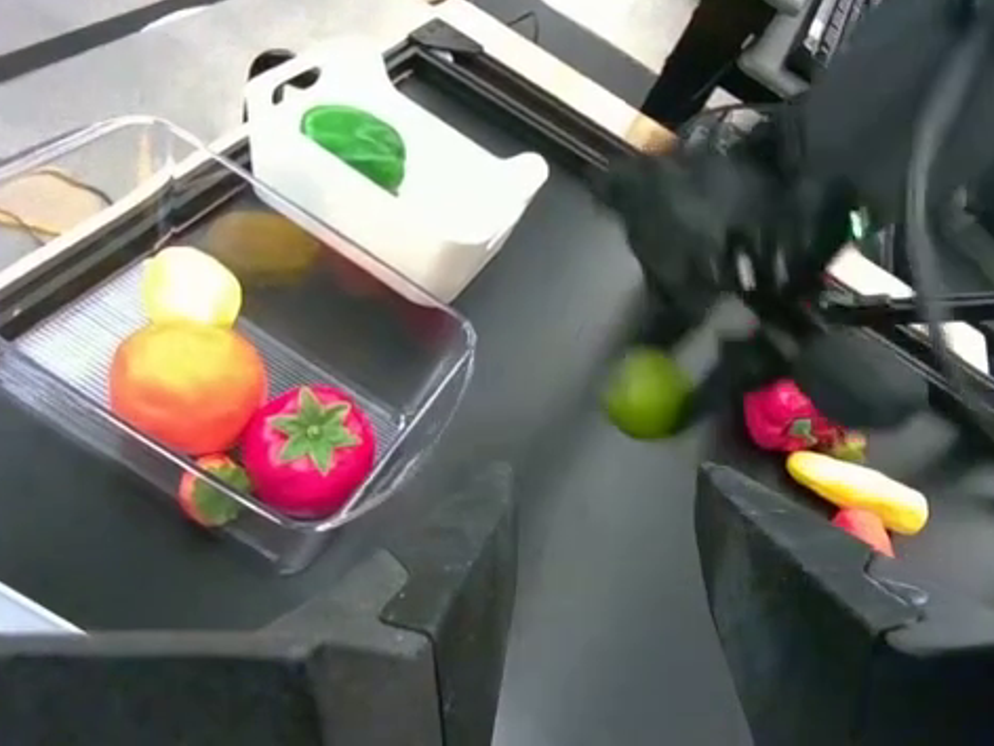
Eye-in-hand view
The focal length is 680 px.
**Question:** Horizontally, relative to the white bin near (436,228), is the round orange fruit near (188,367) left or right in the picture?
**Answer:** left

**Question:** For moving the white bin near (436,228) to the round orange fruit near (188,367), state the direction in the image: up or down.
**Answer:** down

